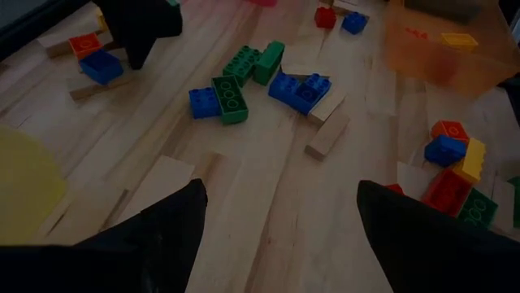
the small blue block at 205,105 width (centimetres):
3.3
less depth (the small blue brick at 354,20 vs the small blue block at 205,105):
small blue block
